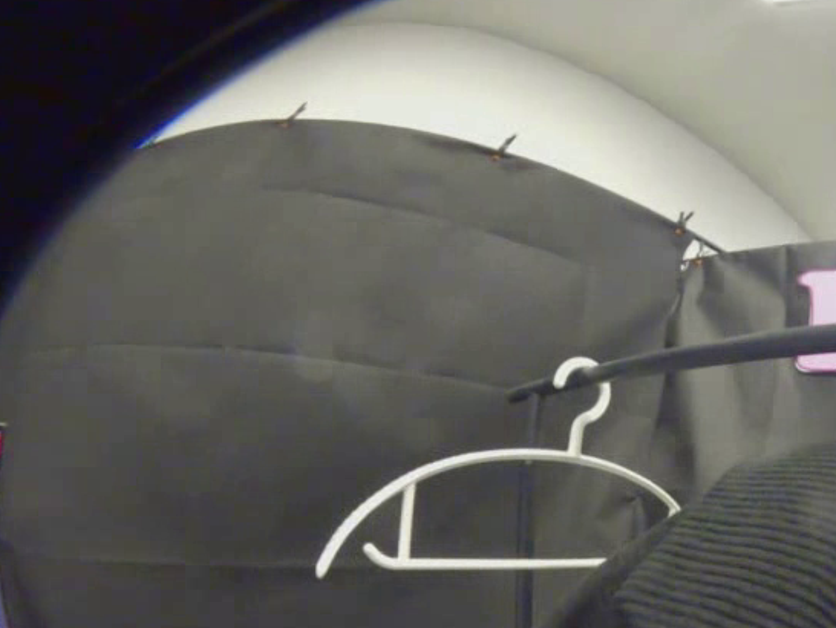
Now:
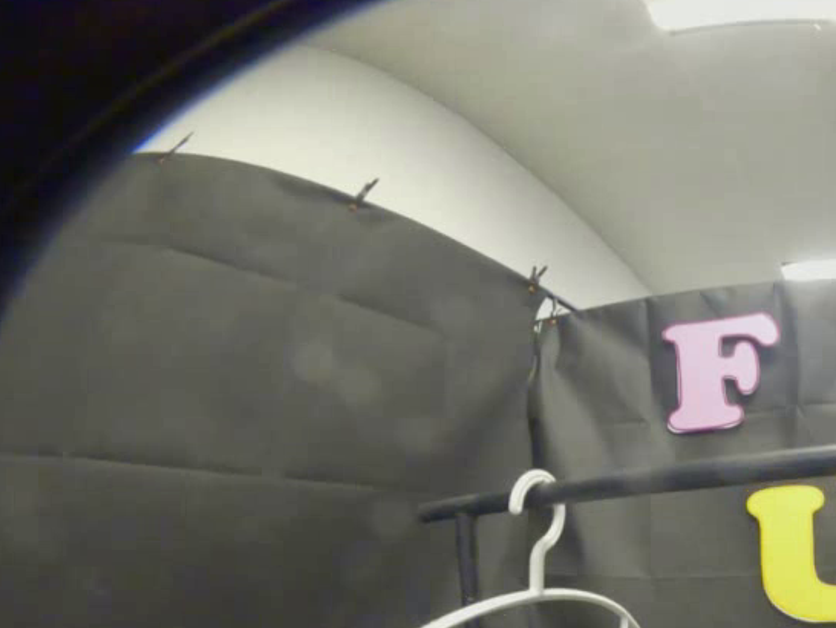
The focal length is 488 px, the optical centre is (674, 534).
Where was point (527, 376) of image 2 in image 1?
[668, 308]
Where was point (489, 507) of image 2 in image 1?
[549, 387]
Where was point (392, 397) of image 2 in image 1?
[532, 316]
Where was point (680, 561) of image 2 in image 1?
hidden
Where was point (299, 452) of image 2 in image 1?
[438, 356]
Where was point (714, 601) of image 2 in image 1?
hidden
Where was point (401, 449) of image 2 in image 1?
[535, 361]
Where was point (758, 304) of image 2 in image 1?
out of view
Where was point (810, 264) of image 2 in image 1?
out of view
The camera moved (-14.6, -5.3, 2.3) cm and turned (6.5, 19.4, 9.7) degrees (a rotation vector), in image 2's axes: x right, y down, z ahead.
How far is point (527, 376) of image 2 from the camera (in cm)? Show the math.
Match in image 1: (668, 308)
Lens distortion: too large to triangulate
Depth: about 116.1 cm
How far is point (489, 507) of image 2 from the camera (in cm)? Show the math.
Match in image 1: (549, 387)
Lens distortion: too large to triangulate
Depth: about 37.7 cm
